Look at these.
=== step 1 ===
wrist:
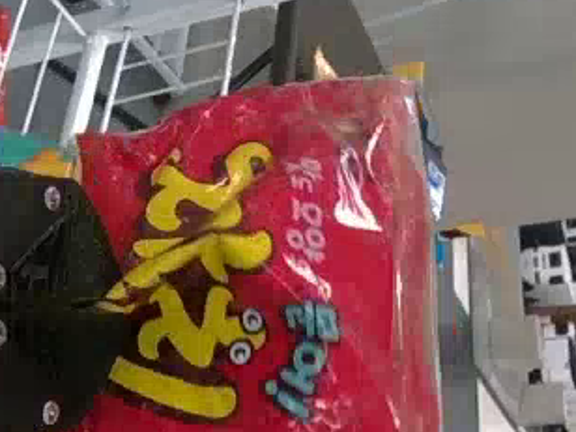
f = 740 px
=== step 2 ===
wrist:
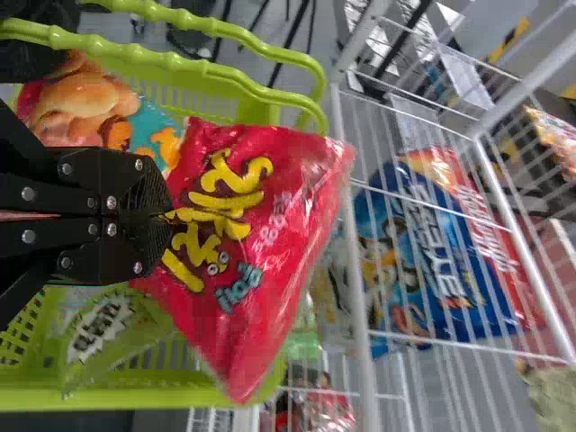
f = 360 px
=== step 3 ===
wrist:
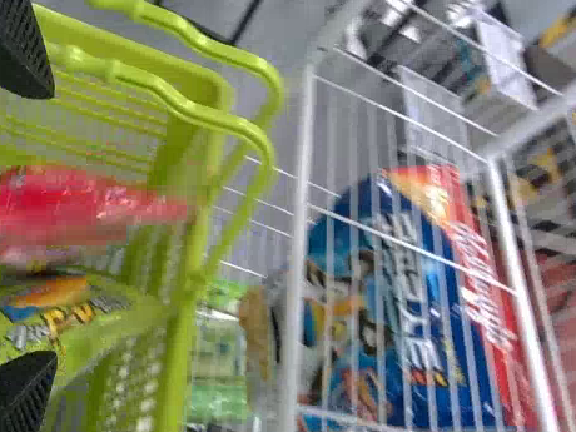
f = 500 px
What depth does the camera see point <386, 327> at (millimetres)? I'd say 480 mm.
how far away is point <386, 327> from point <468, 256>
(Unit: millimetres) That's roughly 109 mm.
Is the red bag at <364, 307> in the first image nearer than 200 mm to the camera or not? Yes
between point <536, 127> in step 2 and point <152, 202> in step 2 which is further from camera I'd go with point <536, 127> in step 2.
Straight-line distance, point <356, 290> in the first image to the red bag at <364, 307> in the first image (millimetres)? About 4 mm, straight-line.
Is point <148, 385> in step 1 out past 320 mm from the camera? No
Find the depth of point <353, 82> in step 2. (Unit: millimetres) I'd estimate 2526 mm.
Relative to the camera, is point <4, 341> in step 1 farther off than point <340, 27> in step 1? No
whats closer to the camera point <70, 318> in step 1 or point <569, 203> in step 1 Point <70, 318> in step 1 is closest.
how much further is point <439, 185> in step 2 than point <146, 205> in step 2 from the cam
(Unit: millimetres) Approximately 328 mm.
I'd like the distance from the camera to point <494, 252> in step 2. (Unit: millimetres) It's roughly 436 mm from the lens.
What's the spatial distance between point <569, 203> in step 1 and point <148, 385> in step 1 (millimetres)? roughly 2345 mm
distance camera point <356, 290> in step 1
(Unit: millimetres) 143 mm.
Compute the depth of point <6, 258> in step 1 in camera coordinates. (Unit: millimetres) It's about 132 mm away.
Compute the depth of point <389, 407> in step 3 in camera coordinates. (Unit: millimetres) The depth is 452 mm.
